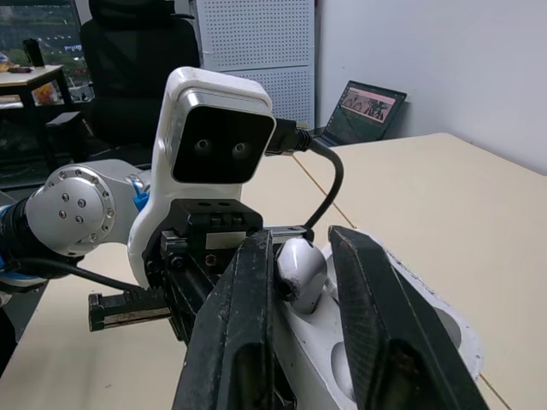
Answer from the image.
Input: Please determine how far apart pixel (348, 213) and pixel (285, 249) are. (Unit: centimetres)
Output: 43.2 centimetres
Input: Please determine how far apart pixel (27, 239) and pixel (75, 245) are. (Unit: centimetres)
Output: 3.1 centimetres
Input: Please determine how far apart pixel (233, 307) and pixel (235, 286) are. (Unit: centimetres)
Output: 0.6 centimetres
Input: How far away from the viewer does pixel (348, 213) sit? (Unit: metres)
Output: 0.509 metres
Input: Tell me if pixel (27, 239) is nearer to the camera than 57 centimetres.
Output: yes
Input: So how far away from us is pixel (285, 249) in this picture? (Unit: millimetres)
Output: 92 millimetres
